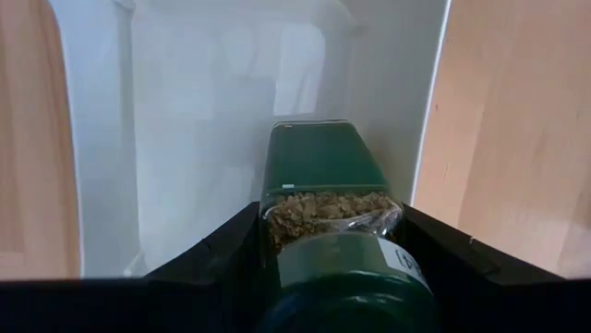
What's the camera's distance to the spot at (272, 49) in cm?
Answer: 16.8 centimetres
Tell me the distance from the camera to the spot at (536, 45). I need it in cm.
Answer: 18.8 centimetres
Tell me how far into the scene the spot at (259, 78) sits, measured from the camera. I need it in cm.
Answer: 17.0 centimetres
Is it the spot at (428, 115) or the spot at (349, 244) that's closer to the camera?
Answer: the spot at (349, 244)
